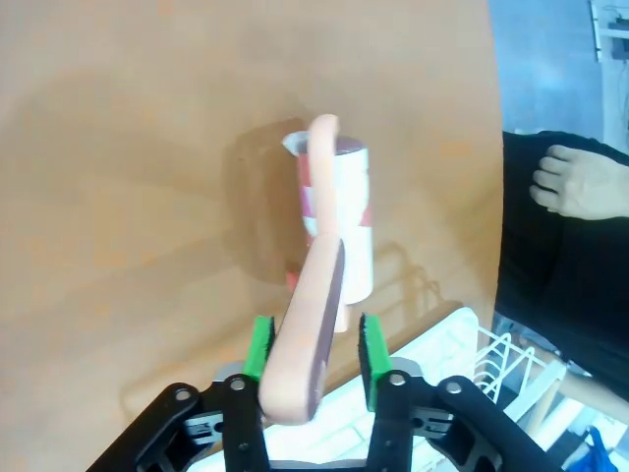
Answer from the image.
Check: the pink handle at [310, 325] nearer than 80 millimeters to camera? No
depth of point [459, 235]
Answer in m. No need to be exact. The depth is 0.33 meters.
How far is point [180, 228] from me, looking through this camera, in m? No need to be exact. About 0.21 meters from the camera.
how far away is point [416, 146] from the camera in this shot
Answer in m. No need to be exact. I'd estimate 0.27 meters.
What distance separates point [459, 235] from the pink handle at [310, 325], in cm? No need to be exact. Around 25 centimeters, point to point.
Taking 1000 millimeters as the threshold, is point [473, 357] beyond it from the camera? No
